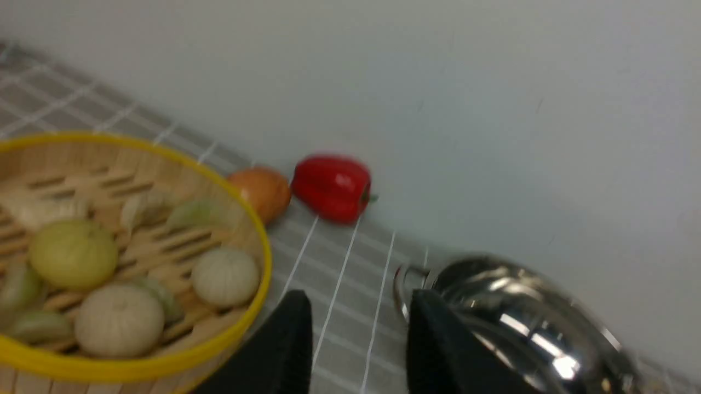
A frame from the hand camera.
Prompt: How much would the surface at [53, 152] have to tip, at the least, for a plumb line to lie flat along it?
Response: Around 4°

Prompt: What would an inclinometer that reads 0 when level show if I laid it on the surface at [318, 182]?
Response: Around 78°

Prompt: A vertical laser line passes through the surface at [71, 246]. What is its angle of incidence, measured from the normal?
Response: Around 25°

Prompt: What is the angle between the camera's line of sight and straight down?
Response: Around 57°

